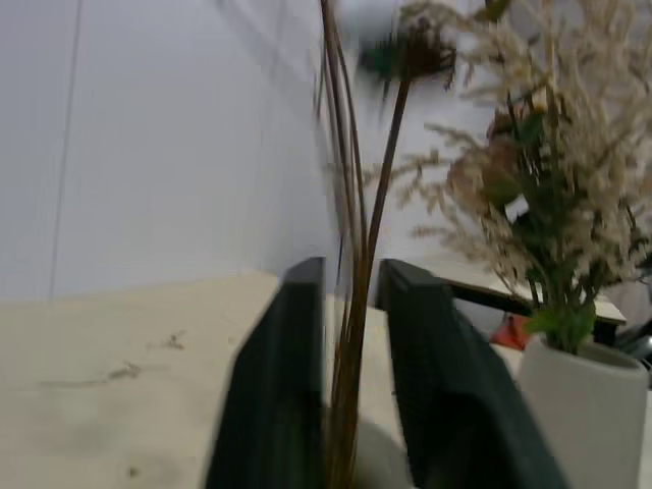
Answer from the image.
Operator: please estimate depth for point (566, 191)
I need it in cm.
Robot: 20.1 centimetres.
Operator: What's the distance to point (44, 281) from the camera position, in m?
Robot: 0.523 metres.
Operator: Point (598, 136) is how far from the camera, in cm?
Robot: 18.8 centimetres.
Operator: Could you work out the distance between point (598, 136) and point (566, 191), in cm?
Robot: 2.9 centimetres.
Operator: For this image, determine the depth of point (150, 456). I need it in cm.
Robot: 27.2 centimetres.
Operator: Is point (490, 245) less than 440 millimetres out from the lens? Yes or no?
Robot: Yes.
